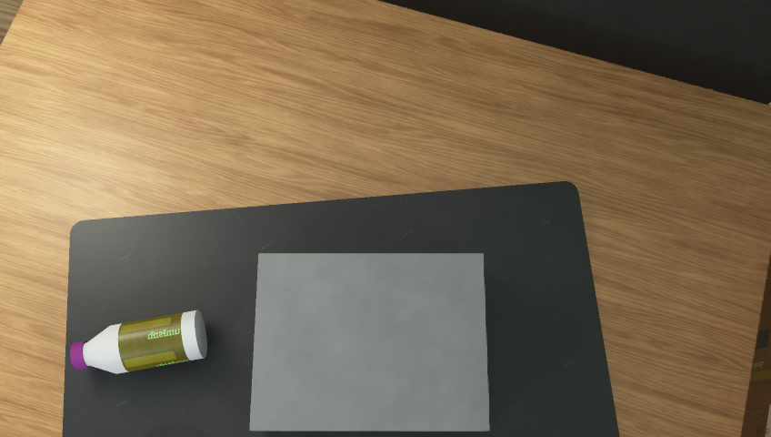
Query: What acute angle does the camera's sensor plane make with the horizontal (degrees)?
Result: 16°
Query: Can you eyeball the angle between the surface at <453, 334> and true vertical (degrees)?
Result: 90°
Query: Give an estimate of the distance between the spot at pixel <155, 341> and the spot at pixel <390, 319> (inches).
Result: 10 in
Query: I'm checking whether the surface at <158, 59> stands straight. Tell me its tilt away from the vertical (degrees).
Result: 90°
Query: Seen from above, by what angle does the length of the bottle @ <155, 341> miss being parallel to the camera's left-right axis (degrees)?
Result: 10°
